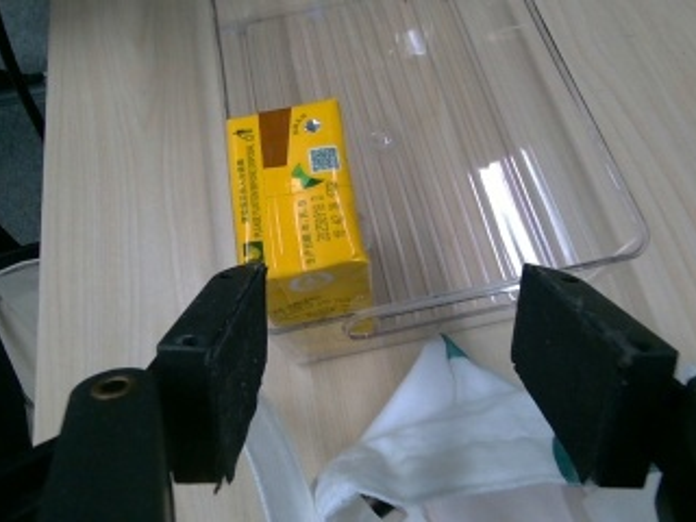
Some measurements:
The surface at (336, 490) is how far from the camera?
165 mm
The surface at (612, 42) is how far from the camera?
307 mm
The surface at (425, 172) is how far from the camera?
280 mm
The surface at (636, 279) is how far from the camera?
246 mm
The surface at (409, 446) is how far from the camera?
183 mm
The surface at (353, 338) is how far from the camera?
245 mm
